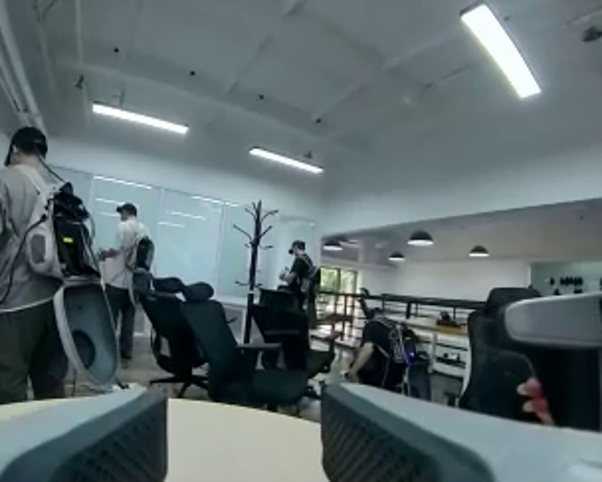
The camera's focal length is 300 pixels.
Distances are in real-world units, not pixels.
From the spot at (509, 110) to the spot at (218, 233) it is 4.76 m.
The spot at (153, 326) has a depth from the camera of 2.11 m.
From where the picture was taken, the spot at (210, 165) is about 4.86 m away.
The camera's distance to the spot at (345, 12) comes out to 2.68 m.
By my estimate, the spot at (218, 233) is 4.92 m from the camera.
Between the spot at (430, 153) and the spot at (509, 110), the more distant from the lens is the spot at (430, 153).
